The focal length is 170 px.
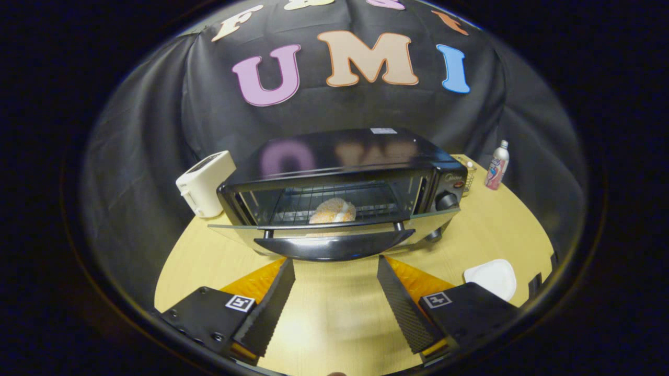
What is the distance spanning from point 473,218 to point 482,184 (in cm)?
24.0

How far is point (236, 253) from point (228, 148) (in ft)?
1.83

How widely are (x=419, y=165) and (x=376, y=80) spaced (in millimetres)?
515

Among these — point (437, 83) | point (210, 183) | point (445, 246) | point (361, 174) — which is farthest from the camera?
point (437, 83)

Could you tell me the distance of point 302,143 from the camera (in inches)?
11.40

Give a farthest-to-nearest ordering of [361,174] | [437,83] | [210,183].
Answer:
[437,83] > [210,183] > [361,174]

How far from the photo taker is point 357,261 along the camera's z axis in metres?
0.29

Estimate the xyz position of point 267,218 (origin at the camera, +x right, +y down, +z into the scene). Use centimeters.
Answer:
(-12.2, 4.7, 27.3)

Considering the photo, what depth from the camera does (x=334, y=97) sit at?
517 millimetres

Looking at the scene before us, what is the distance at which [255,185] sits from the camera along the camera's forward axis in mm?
187

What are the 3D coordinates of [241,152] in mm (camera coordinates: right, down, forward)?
(-420, -212, 639)

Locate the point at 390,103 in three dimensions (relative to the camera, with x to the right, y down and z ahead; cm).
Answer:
(19.3, -38.9, 52.7)

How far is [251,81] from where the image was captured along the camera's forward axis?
0.44 meters

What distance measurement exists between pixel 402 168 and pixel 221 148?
0.77 meters

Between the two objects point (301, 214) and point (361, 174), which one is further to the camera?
point (301, 214)

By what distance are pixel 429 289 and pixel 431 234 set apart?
0.590 feet

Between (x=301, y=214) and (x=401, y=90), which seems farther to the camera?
(x=401, y=90)

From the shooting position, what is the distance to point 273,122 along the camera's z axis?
1.866ft

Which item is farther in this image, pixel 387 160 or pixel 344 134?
pixel 344 134

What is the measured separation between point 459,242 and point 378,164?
0.28 metres

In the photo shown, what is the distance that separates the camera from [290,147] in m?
0.28

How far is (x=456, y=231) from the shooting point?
31.4cm

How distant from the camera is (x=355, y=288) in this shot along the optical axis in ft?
0.79
